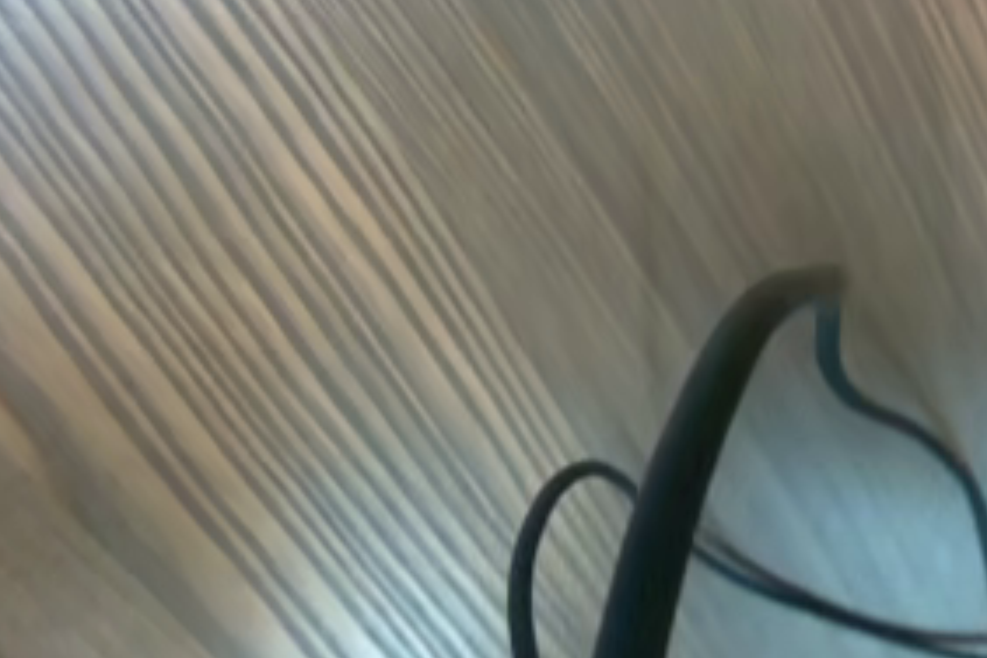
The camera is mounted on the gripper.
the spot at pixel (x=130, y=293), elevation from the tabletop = 0.0 centimeters.
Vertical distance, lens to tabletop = 26.3 centimeters.
